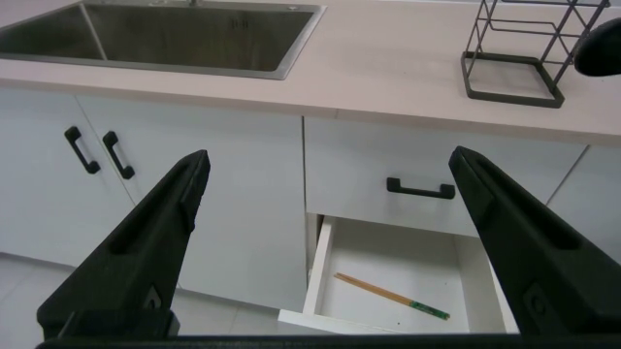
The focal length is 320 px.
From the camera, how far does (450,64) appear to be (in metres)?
0.534

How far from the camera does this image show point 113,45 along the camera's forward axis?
3.077ft

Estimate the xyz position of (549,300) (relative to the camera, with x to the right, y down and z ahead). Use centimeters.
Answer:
(5.9, 3.0, 7.7)

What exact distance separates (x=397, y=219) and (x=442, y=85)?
0.234 meters

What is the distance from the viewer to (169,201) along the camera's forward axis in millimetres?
98

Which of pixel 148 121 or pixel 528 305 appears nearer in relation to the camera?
pixel 528 305

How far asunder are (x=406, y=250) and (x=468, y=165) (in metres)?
0.665

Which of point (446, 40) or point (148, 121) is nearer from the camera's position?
point (148, 121)

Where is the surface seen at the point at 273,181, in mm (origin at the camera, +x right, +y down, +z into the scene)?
(-63, 4, 559)

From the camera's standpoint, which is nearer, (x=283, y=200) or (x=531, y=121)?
(x=531, y=121)

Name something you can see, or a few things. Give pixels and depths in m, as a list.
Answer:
- open drawer (389, 257): 0.728 m

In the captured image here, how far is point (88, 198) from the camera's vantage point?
0.718m

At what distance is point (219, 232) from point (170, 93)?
33.5 centimetres

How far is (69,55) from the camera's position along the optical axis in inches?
33.08

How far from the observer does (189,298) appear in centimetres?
98.0

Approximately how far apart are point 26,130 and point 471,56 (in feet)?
2.759

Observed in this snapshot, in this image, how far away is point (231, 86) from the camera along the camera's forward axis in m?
0.473

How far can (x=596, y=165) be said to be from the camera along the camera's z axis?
42.1 centimetres
